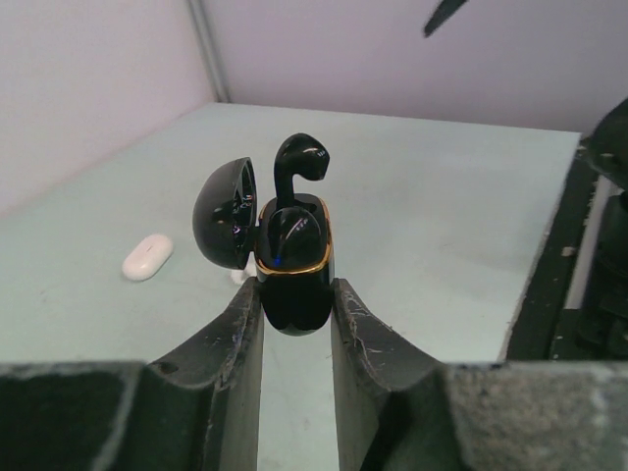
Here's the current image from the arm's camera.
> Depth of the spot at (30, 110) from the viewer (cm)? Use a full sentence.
In camera coordinates, the spot at (30, 110) has a depth of 63.4 centimeters.
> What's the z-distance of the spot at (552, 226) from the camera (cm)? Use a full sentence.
Measured from the camera, the spot at (552, 226) is 42.7 centimeters away.
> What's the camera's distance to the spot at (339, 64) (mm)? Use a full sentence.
The spot at (339, 64) sits 737 millimeters from the camera.
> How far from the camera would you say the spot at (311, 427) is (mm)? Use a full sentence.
From the lens, the spot at (311, 427) is about 293 millimeters away.
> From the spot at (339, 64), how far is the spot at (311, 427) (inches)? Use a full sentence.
Measured in 3D, the distance from the spot at (339, 64) to the spot at (311, 427) is 24.5 inches.
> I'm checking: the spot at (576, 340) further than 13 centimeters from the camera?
Yes.
